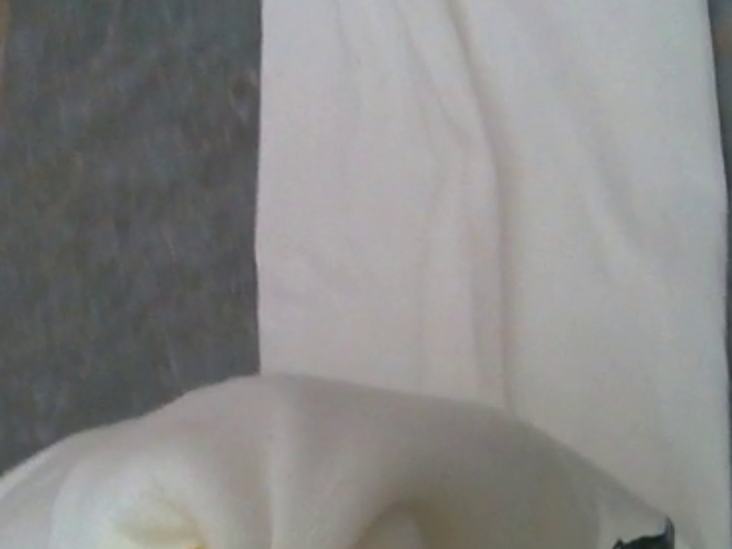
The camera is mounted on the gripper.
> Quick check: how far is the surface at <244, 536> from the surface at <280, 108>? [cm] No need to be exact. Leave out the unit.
34
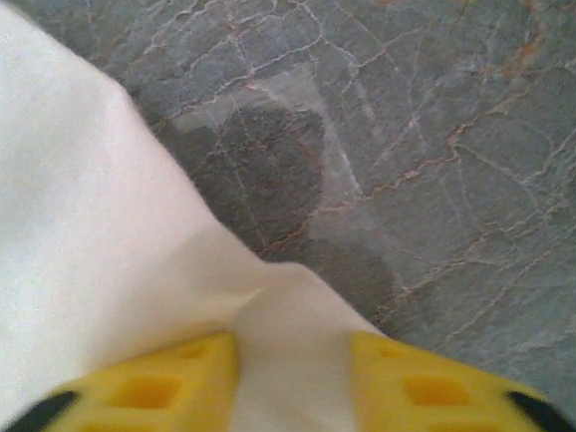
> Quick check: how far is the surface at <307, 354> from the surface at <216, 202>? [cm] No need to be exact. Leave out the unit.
4
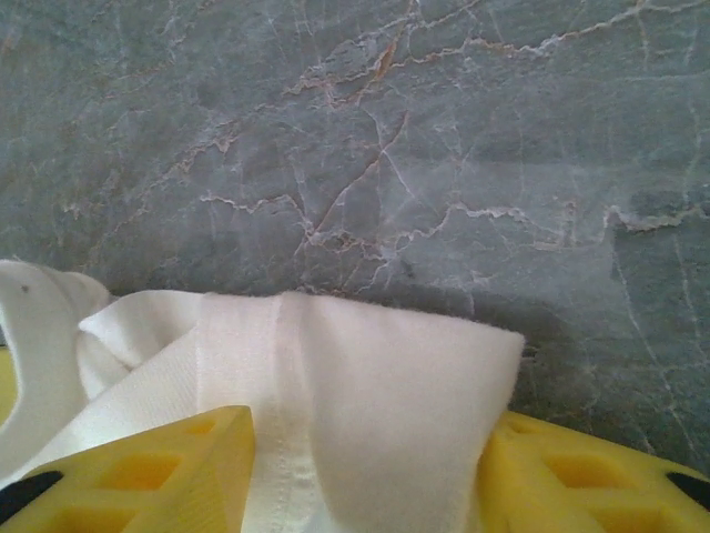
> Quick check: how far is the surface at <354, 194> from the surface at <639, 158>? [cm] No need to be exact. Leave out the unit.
7
